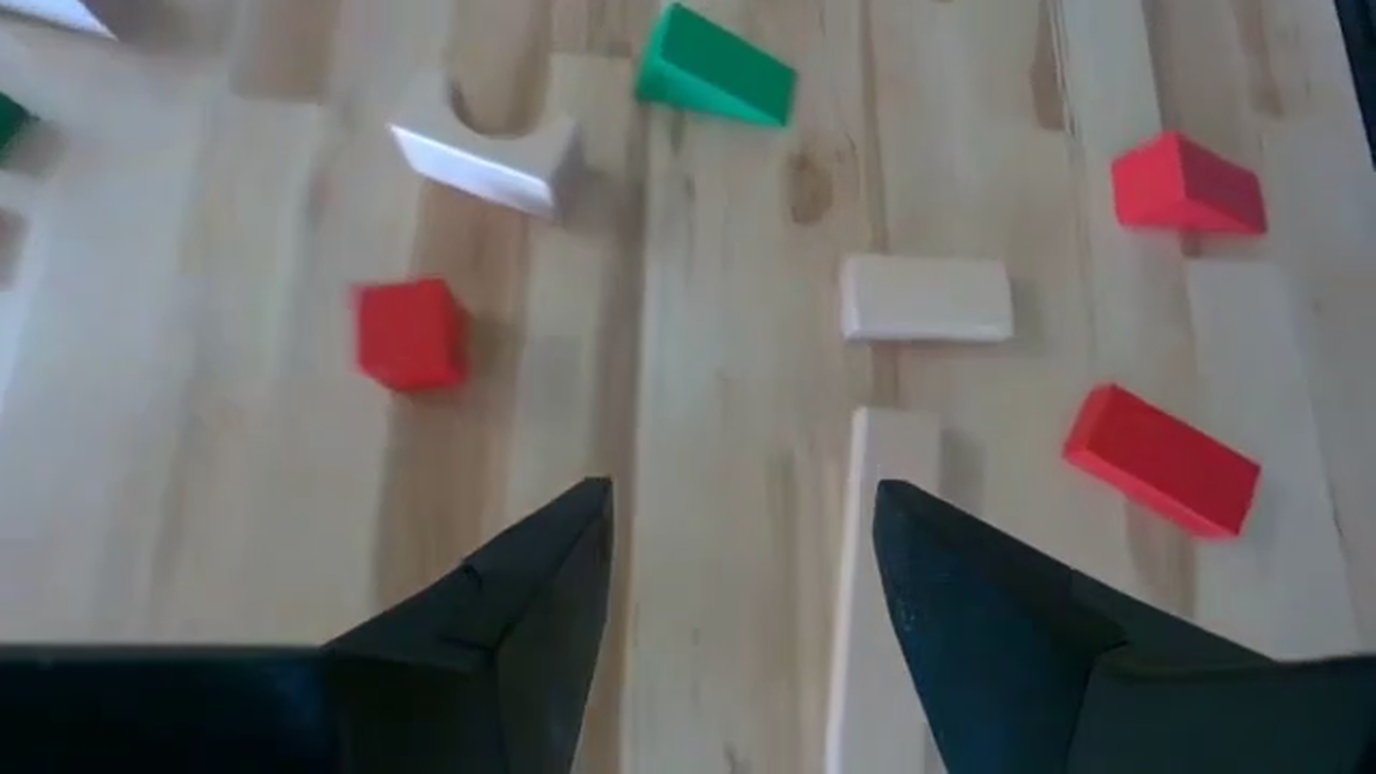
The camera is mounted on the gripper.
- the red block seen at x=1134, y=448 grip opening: 1.3 inches
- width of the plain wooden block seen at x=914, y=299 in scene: 1.2 inches
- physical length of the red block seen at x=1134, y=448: 2.5 inches
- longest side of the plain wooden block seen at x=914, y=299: 2.5 inches
